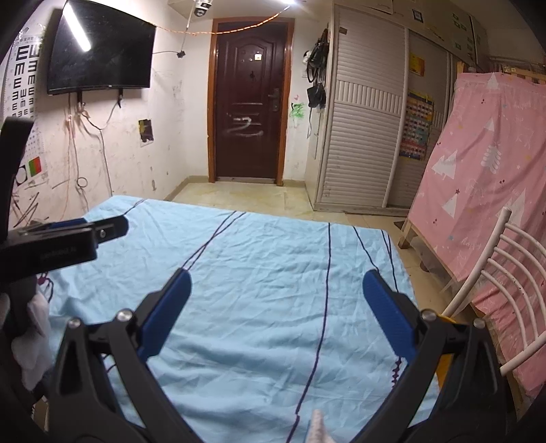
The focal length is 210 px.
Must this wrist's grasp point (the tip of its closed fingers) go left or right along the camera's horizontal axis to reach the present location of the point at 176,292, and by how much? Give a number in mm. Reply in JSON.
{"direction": "left", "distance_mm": 49}

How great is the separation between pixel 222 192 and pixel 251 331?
7.273 feet

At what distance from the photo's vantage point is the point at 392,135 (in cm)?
163.4

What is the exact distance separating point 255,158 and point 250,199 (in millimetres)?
571

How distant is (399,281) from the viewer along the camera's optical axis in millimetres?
228

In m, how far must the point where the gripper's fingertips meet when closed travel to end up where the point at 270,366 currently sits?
0.087

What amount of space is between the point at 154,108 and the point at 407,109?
2.323 meters

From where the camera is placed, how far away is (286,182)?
8.307 feet

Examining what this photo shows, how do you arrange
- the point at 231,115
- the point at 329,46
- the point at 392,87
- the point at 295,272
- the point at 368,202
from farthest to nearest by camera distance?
the point at 231,115 → the point at 368,202 → the point at 392,87 → the point at 329,46 → the point at 295,272

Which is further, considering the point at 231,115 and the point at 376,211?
the point at 231,115

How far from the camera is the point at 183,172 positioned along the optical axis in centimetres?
231.3

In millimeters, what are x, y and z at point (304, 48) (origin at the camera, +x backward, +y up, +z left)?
(-1729, 1807, -306)

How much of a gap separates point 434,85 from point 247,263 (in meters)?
2.423

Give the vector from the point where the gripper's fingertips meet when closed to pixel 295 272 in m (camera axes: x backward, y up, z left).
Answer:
(-0.116, -0.032, -0.021)

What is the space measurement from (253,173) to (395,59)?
80.66 inches

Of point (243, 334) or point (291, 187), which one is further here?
point (291, 187)

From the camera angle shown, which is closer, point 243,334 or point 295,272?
point 243,334

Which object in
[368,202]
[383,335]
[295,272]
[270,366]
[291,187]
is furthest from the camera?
[291,187]

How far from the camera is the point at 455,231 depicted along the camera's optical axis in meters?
0.932

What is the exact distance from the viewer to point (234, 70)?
191.6 cm

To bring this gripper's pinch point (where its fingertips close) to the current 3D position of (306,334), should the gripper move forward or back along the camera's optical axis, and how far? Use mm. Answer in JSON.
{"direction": "forward", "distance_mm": 39}

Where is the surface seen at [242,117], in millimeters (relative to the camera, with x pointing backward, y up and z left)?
(-2192, 1113, 393)

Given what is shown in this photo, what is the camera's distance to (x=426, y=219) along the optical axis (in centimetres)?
121.5

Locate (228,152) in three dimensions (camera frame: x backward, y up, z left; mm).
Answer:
(-2389, 747, 579)

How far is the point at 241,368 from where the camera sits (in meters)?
0.135

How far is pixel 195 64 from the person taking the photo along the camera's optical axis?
1788mm

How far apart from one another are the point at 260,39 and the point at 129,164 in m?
1.890
